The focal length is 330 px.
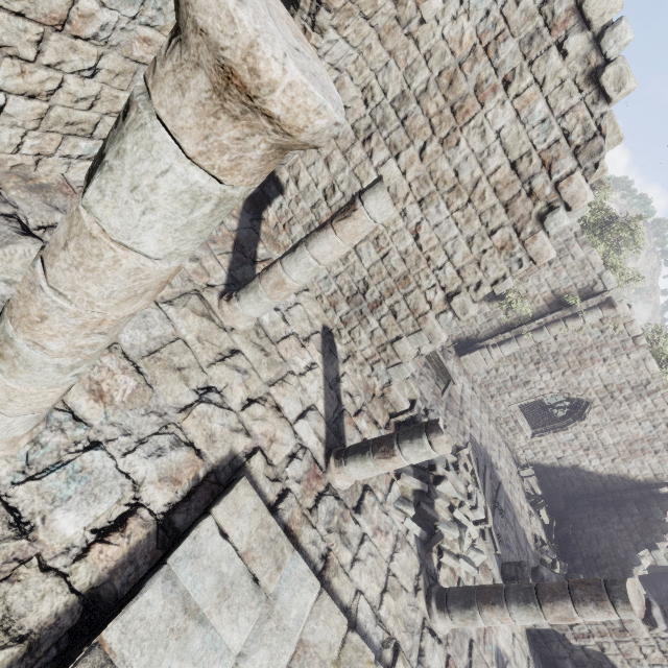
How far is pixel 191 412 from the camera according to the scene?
14.9 feet

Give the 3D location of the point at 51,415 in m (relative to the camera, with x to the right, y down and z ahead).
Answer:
(-2.86, 0.83, 3.39)

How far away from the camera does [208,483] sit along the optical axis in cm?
426

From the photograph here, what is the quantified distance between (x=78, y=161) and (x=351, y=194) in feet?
15.5

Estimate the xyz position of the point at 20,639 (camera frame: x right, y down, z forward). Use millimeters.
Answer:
(-2434, 2369, 2592)

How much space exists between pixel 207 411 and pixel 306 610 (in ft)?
9.21

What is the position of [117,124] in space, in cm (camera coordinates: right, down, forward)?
(-78, -76, 121)

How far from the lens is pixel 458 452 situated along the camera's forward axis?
9344mm

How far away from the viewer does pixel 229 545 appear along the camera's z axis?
3.79m

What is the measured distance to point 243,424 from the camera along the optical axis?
200 inches

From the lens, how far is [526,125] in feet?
18.9

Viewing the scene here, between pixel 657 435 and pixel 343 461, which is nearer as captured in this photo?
pixel 343 461

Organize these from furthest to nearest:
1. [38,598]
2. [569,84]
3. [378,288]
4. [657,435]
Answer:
[657,435], [378,288], [569,84], [38,598]

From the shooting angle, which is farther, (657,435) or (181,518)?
(657,435)

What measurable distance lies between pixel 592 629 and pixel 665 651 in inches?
55.2

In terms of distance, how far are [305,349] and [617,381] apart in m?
15.4

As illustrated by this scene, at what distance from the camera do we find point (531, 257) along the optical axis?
6.27m

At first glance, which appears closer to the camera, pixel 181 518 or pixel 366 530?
pixel 181 518

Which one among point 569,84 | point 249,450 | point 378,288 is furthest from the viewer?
point 378,288

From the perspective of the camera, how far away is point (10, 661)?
8.24ft

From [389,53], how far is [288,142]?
6768 mm

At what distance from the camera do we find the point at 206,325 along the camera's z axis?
5371mm

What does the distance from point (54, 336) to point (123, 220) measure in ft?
3.11
